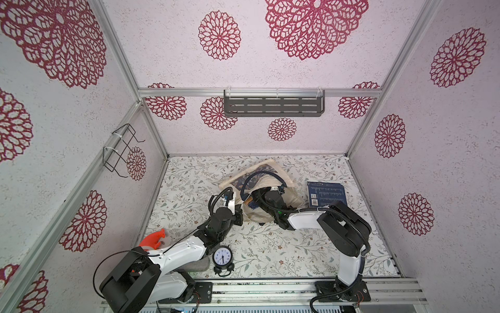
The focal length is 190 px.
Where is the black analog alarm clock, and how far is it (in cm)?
(222, 256), 81.6 cm
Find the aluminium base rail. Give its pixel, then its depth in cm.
(385, 291), 77.0 cm
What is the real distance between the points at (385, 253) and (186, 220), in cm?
92.4
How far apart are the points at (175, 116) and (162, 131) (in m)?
0.148
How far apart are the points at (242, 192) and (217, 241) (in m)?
0.236
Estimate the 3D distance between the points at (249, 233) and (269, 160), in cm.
40.1
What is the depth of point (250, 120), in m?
1.090
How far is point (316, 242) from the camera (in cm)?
88.8
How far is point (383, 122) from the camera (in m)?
0.972
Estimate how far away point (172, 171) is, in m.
1.153
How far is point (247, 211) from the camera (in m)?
0.974
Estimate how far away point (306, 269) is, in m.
0.814
